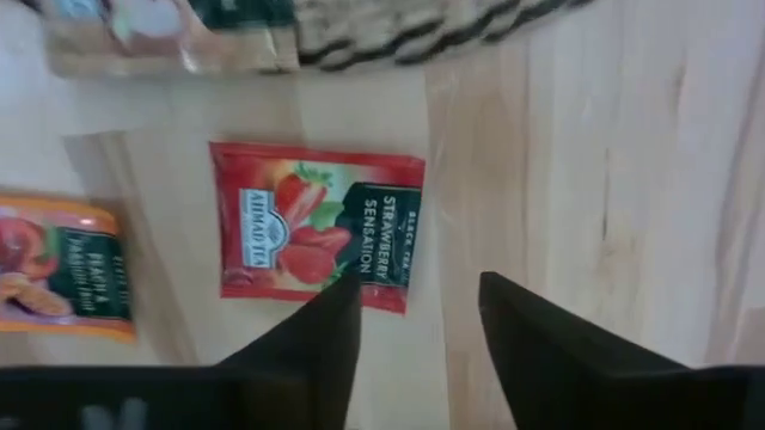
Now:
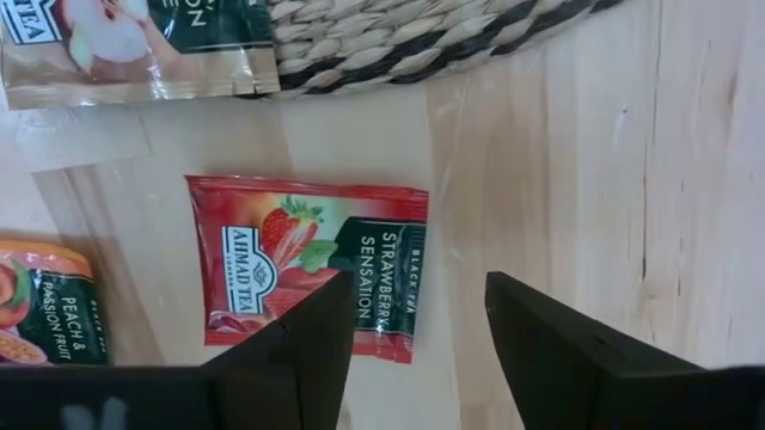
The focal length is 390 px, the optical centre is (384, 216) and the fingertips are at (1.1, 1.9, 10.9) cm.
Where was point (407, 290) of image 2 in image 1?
[403, 247]
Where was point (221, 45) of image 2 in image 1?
[249, 27]
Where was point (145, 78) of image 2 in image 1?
[176, 52]
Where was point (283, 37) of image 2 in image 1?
[303, 20]
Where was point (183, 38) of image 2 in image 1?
[214, 18]
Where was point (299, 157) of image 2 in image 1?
[311, 127]
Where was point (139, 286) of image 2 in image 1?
[159, 243]
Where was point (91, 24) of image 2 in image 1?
[132, 2]
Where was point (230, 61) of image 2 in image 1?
[255, 41]
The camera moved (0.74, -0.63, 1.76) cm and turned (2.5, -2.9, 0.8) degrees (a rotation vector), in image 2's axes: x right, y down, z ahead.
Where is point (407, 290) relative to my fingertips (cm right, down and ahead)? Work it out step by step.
In image 1: (403, 247)
Lens distortion: small
With the camera's turn undone = (403, 247) rotated by (-2.5, 2.9, -0.8) degrees = (424, 264)
Parallax in y = 264 - 290 = -26 px
Pixels from centre = 264 - 216 = 48 px
Depth = (focal length * move down - pixels from centre * move ahead) / parallax = (390 * (-0.63) - 48 * 1.76) / (-26) = (-245.7 - 84.48) / (-26) = -330.18 / (-26) = 12.7 cm
Right of the camera = (x - centre x) * depth / focal length = (407 - 384) * 12.7 / 390 = 0.7 cm
Down from the camera = (y - centre y) * depth / focal length = (290 - 216) * 12.7 / 390 = 2.4 cm
From the fingertips = (right, down, depth) - fingertips = (0.7, 2.4, 12.7) - (1.1, 1.9, 10.9) = (-0.4, 0.5, 1.8) cm
Would the fingertips close on that exact spot? maybe
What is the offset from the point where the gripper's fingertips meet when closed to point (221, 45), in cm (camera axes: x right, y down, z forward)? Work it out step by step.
In image 1: (249, 27)
Lens distortion: small
With the camera's turn undone = (249, 27) rotated by (-2.5, 2.9, -0.8) degrees = (271, 52)
Parallax in x = 271 - 221 = 50 px
Pixels from centre = 271 - 384 = -113 px
Depth = (focal length * move right - pixels from centre * move ahead) / parallax = (390 * 0.74 - (-113) * 1.76) / 50 = (288.6 - (-198.88)) / 50 = 487.48 / 50 = 9.7 cm
Right of the camera = (x - centre x) * depth / focal length = (221 - 384) * 9.7 / 390 = -4.1 cm
Down from the camera = (y - centre y) * depth / focal length = (45 - 216) * 9.7 / 390 = -4.3 cm
From the fingertips = (right, down, depth) - fingertips = (-4.1, -4.3, 9.7) - (1.1, 1.9, 10.9) = (-5.2, -6.2, -1.2) cm
Would the fingertips close on that exact spot? no
